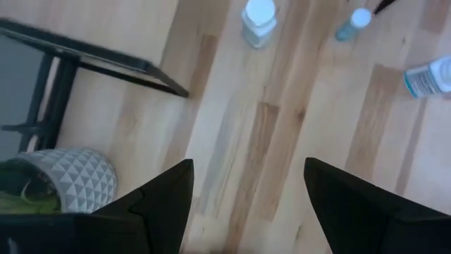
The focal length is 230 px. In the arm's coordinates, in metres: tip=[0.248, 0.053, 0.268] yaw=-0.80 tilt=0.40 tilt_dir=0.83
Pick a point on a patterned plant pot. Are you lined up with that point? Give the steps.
Patterned plant pot: pixel (63, 169)
Spot straight below the gripper: (238, 148)
Gap right in the picture ~ -0.223 m
Gap up in the picture ~ -0.023 m
Picture right, in the arm's axes = (cos(yaw), sin(yaw)) = (cos(-0.80), sin(-0.80)) = (0.697, -0.717)
Picture up, in the arm's axes = (-sin(yaw), cos(yaw)) = (0.717, 0.697)
Move = gap right * picture right + gap up * picture up = -0.223 * (0.697, -0.717) + (-0.023) * (0.717, 0.697) = (-0.172, 0.144) m
New position = tip + move = (0.248, 0.053) + (-0.172, 0.144) = (0.076, 0.197) m
Distance to move = sqrt((-0.172)**2 + 0.144**2) = 0.224 m
Lined up (within 0.02 m)? 0.224 >= 0.02, so no
